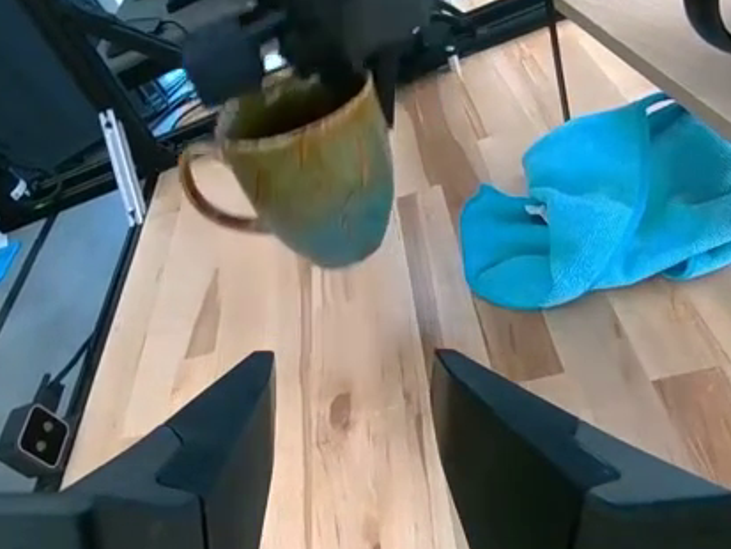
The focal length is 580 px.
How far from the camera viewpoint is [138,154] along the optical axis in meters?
0.753

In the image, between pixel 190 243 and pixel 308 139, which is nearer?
pixel 308 139

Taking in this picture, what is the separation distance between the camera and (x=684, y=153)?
43.2cm

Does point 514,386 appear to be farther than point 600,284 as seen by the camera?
No

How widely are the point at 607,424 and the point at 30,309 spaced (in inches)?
96.46

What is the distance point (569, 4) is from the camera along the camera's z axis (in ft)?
1.335

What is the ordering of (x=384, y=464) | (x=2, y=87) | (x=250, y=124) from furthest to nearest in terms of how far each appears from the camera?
(x=2, y=87) > (x=384, y=464) > (x=250, y=124)

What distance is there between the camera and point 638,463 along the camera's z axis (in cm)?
6.7

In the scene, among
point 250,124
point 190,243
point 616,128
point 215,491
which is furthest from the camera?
point 190,243

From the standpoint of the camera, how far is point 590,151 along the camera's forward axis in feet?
1.509

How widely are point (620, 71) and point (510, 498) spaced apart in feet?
1.968

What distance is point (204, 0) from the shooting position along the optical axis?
1039 millimetres

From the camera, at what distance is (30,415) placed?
0.444 metres

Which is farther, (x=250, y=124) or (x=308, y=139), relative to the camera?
(x=250, y=124)

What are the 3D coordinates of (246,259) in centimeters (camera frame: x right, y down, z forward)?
(-12.1, -1.5, 57.8)

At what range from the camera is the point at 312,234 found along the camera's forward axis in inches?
13.59

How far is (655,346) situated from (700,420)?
5.3 cm

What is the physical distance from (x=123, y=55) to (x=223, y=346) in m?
0.712

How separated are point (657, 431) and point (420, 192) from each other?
29.6cm

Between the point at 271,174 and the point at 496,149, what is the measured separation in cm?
31.3

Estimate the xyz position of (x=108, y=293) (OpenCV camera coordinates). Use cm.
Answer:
(-28.8, 2.1, 61.9)

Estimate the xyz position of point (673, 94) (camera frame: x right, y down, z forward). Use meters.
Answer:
(0.160, -0.094, 0.318)

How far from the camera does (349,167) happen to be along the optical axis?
320mm
